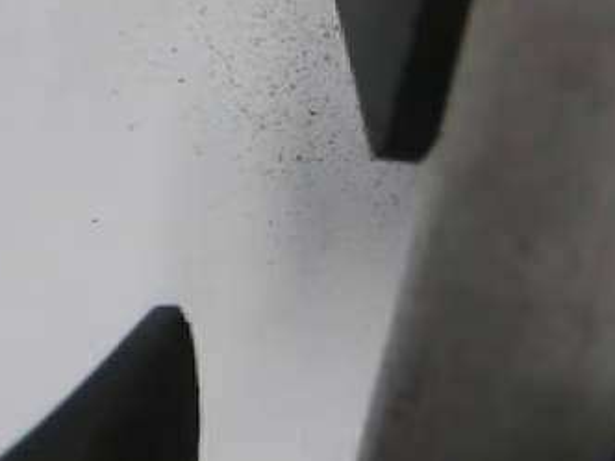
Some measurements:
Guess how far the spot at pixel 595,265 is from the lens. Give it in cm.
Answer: 6.7 centimetres
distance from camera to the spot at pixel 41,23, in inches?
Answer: 7.9 inches
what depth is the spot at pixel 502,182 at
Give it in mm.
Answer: 67 millimetres
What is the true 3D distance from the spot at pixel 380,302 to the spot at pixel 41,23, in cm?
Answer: 10.6 centimetres
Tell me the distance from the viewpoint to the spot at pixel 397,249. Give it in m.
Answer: 0.228 metres
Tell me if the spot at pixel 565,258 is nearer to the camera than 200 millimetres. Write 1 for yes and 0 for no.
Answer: 1
